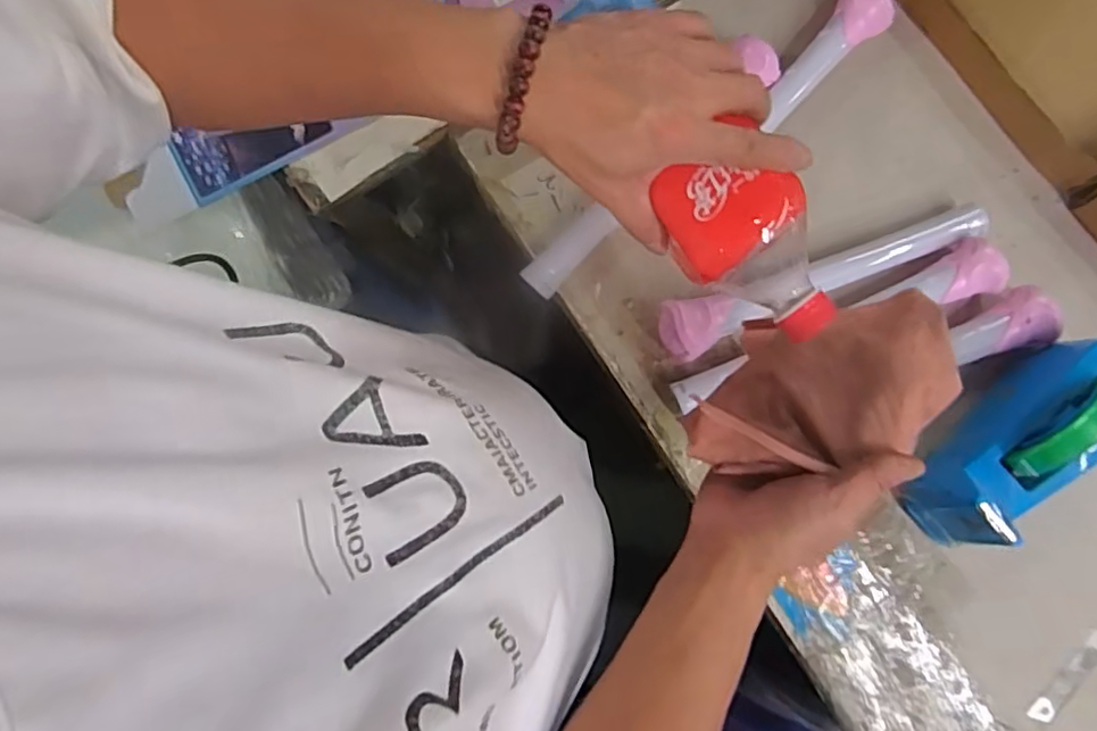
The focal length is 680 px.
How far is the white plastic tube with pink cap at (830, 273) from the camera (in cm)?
59.8
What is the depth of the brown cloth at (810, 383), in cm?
40.0
